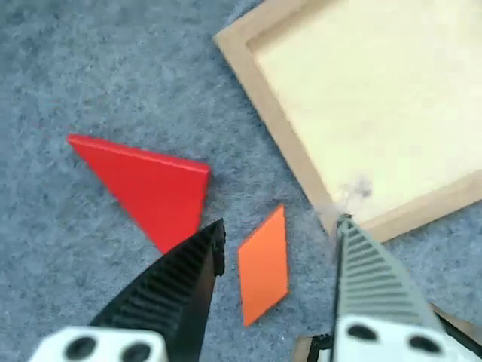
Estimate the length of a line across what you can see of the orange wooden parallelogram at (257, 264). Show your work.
Real size ≈ 2.6 cm
Edges: (238, 266), (287, 263)
Apparent size = sqrt((287 - 238)^2 + (266 - 263)^2) = 49 px
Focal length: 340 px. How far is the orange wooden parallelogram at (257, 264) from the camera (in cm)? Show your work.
Distance = focal length * real size / apparent size = 340 * 2.6 / 49 = 18.0 cm
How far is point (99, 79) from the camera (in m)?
0.162
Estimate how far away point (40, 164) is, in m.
0.178
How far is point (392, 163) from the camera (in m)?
0.160
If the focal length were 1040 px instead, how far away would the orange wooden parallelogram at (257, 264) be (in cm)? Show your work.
Distance = focal length * real size / apparent size = 1040 * 2.6 / 49 = 55.2 cm
